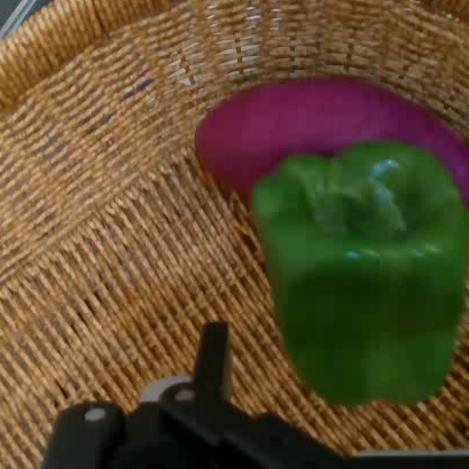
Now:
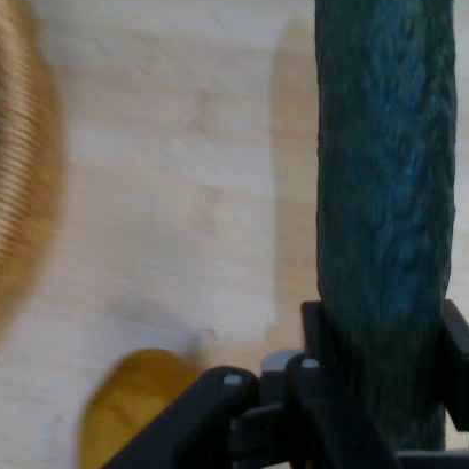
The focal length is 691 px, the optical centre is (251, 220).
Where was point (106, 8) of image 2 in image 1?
out of view
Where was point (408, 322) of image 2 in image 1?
out of view
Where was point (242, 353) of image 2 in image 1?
out of view
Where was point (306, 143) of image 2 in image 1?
out of view
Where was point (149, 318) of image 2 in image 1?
out of view
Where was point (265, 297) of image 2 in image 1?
out of view
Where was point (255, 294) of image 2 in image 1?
out of view
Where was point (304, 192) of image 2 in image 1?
out of view
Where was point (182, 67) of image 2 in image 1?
out of view
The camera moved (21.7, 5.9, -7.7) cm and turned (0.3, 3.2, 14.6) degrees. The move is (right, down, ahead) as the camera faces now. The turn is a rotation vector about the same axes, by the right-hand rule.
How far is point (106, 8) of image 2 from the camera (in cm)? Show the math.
In image 1: out of view, so can't triangulate
Depth ≈ 36.7 cm
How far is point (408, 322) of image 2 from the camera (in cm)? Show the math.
In image 1: out of view, so can't triangulate
Depth ≈ 15.8 cm
